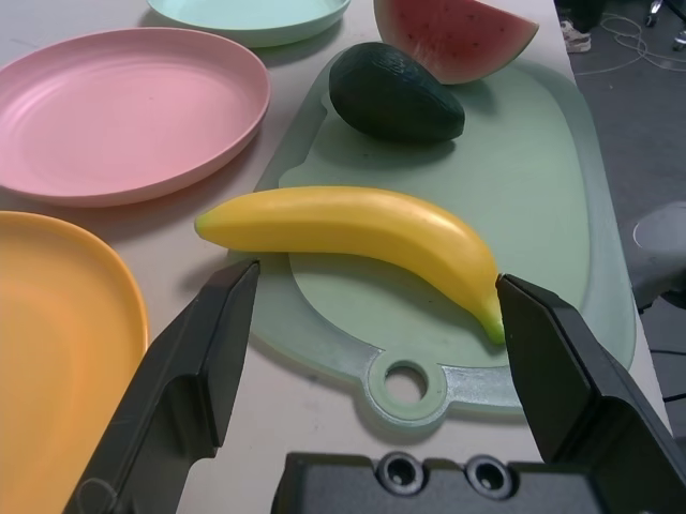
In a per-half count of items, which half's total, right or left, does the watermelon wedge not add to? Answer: left
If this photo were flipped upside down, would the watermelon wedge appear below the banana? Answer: yes
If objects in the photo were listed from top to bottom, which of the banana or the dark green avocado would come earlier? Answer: the dark green avocado
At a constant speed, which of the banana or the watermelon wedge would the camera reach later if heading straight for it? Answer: the watermelon wedge
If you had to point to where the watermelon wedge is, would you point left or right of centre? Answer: right
